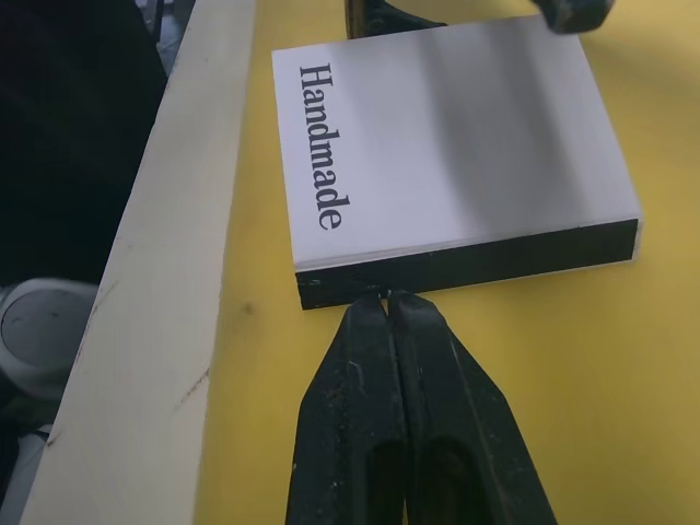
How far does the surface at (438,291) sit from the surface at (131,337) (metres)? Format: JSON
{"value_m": 0.091}

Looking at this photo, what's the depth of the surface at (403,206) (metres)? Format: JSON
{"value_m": 0.102}

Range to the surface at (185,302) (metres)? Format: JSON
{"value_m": 0.131}

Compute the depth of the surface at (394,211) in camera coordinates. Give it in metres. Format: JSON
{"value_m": 0.101}

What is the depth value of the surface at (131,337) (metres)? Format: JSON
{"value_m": 0.126}

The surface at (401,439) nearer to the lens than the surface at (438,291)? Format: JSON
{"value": true}

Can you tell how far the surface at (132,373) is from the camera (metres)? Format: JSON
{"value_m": 0.118}

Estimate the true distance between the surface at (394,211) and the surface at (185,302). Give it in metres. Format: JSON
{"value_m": 0.072}

